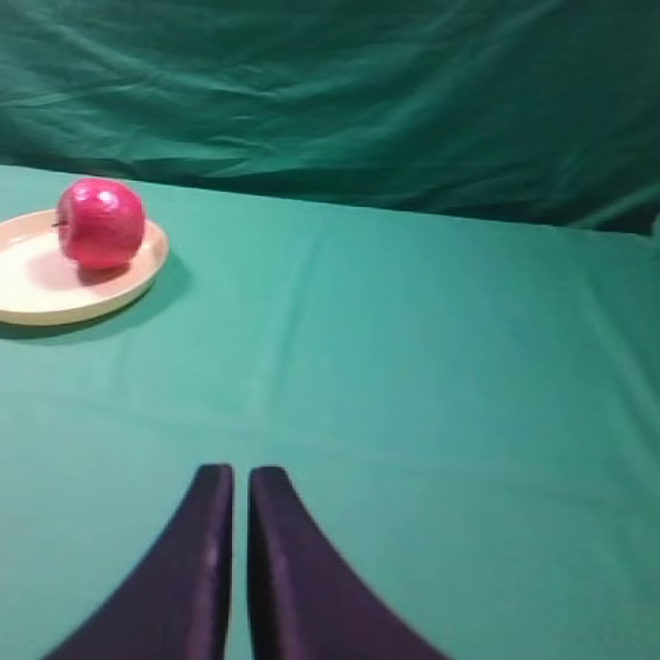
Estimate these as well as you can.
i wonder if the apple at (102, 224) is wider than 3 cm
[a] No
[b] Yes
b
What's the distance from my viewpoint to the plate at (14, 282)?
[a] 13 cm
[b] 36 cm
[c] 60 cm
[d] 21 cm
c
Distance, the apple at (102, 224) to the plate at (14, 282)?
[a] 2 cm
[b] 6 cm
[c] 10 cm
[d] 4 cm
c
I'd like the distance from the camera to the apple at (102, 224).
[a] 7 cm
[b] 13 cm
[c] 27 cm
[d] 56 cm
d
